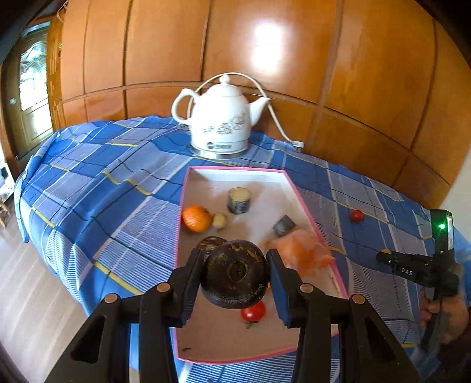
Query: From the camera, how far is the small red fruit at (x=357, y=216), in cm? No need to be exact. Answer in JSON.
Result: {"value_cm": 31}
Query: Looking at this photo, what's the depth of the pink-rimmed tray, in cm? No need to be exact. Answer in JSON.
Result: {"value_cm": 15}
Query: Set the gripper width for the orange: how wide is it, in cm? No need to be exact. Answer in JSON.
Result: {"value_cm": 4}
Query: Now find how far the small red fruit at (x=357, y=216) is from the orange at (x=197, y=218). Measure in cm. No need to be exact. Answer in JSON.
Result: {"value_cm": 31}
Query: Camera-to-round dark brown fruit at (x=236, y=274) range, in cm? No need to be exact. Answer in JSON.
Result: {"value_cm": 10}
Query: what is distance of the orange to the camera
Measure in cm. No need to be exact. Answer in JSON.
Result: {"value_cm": 23}
